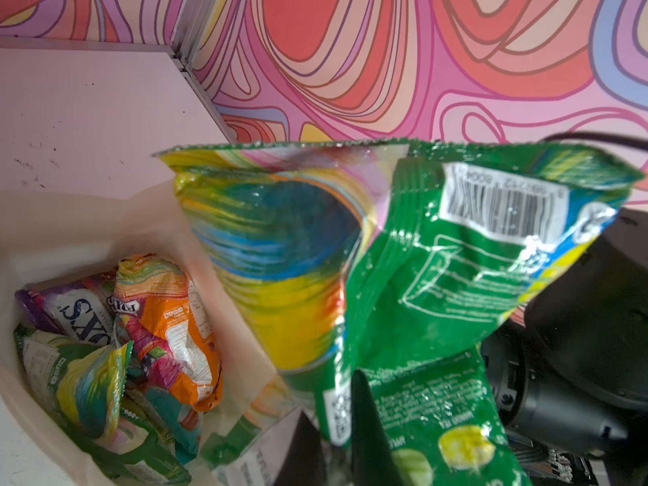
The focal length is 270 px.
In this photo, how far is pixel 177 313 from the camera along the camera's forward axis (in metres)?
0.231

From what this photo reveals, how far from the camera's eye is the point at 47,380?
211 mm

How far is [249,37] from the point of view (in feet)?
1.708

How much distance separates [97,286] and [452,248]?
1.086ft

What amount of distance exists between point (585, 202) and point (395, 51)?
16.73 inches

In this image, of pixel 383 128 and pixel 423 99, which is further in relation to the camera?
pixel 383 128

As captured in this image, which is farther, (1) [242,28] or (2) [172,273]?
(1) [242,28]

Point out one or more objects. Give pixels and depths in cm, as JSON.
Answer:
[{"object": "green packet", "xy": [434, 269], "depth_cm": 7.5}]

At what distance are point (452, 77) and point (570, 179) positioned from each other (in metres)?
0.390

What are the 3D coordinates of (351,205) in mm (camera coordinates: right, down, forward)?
(7, -8, 63)

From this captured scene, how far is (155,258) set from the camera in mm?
245

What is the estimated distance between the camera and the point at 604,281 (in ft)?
0.342

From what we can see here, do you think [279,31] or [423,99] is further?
[279,31]

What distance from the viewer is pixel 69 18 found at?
43.0 cm

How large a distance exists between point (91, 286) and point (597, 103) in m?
0.596

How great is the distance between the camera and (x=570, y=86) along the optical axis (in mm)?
325

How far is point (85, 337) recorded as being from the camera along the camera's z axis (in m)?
0.256

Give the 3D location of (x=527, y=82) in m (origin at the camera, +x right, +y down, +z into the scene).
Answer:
(0.264, -0.196, 0.344)
